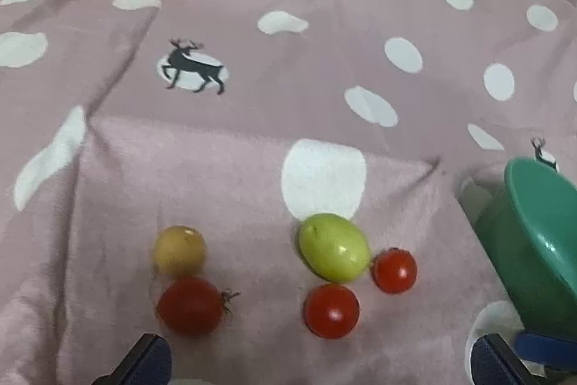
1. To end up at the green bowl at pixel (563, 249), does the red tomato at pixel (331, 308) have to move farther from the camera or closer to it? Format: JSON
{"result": "farther"}
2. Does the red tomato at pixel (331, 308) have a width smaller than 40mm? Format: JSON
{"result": true}
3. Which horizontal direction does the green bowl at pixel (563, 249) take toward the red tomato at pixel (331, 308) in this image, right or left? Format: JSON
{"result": "left"}
